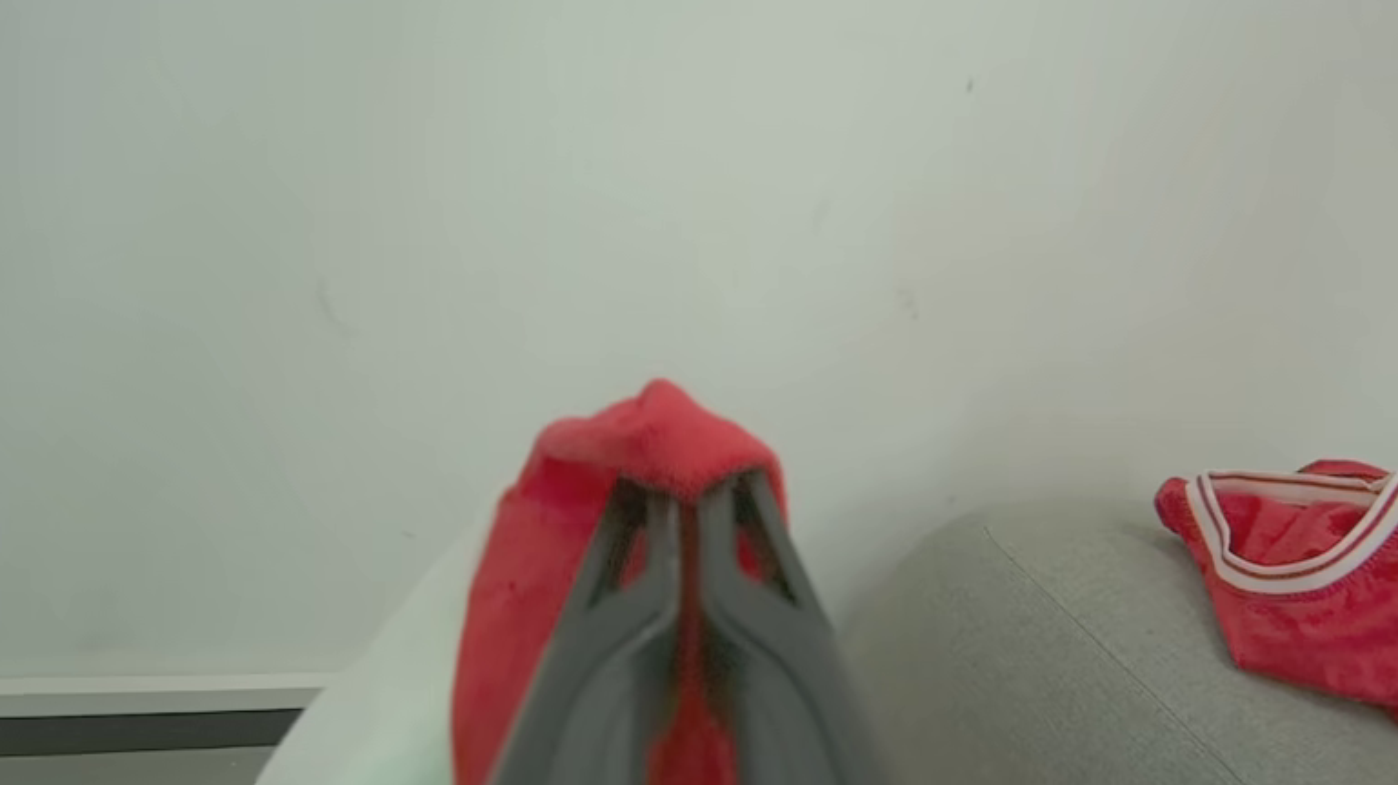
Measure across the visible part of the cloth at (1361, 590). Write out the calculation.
Physical span ≈ 12.9 cm
Edge pixels: (1340, 694), (1387, 472)
Apparent span = √((1387 - 1340)² + (694 - 472)²) = 227 px
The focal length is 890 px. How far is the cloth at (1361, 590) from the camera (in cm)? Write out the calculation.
Distance = focal length · physical span / apparent span = 890 · 12.9 / 227 = 50.6 cm
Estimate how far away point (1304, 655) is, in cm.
48.1
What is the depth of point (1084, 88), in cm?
66.0
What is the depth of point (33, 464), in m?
0.541
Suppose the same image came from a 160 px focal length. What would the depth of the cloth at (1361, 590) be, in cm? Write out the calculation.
Distance = focal length · physical span / apparent span = 160 · 12.9 / 227 = 9.1 cm
